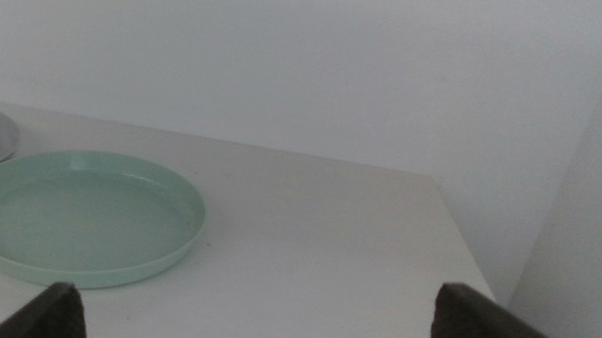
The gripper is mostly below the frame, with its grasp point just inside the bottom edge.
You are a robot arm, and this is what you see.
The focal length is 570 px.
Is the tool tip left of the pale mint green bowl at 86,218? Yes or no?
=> No
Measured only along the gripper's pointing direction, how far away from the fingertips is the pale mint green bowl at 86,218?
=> ~312 mm
